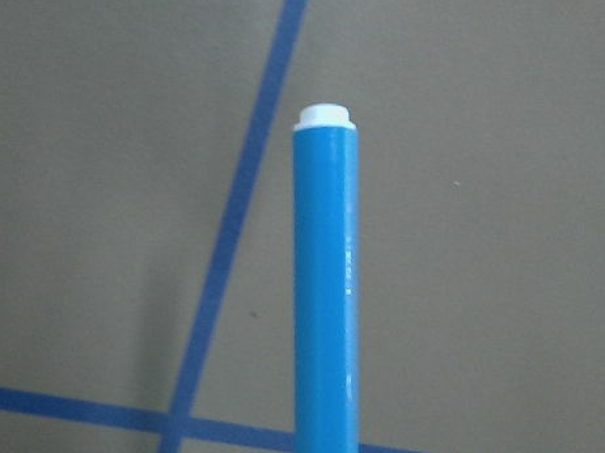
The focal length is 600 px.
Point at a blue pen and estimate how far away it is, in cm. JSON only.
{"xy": [326, 134], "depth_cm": 12.8}
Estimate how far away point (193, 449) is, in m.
0.274
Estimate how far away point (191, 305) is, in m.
0.269
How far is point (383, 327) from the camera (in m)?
0.288
